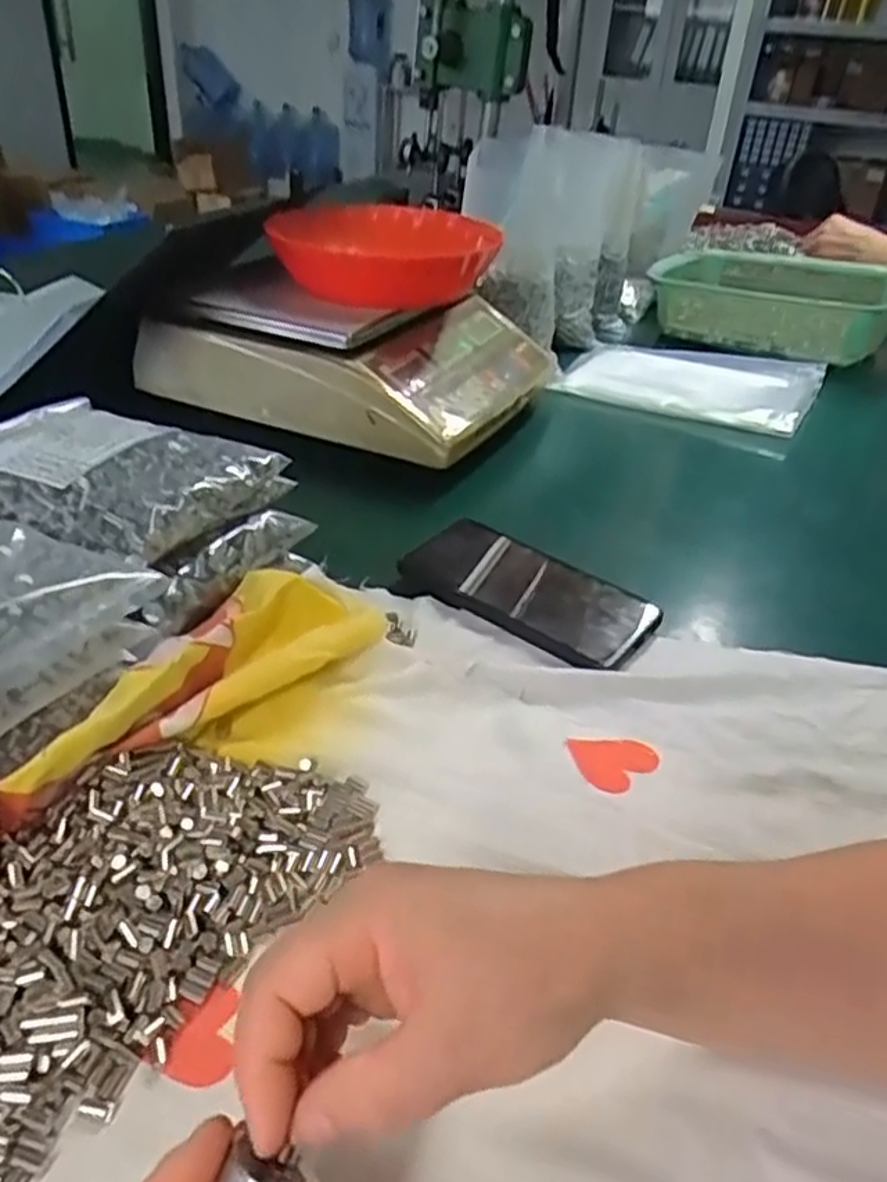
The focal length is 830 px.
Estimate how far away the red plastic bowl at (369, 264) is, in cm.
77.4
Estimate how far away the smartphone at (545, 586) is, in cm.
53.7
